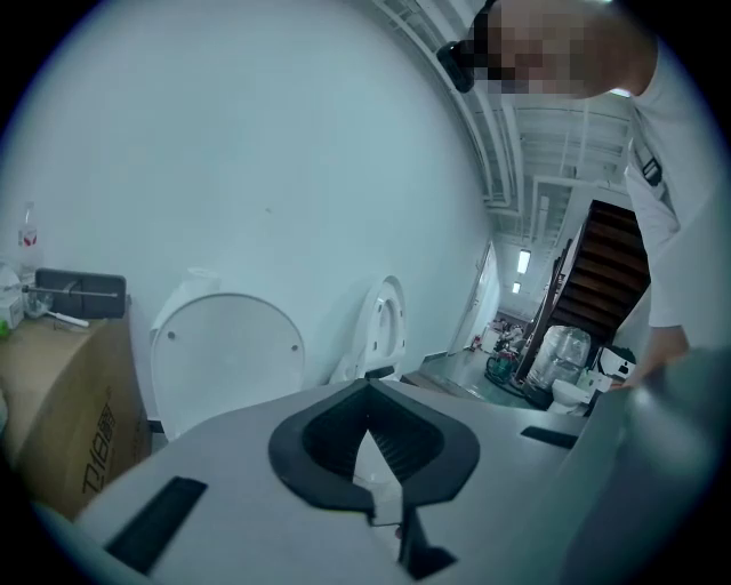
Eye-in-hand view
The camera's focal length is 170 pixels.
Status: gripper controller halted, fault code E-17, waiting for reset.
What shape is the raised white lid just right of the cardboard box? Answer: It is rounded, like a wide oval.
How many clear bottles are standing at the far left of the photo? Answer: There is one clear bottle at the far left.
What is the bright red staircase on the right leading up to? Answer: The staircase is dark brown, not bright red, and where it leads isn't visible.
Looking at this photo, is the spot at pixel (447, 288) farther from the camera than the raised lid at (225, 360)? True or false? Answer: true
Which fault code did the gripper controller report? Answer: Fault code E-17.
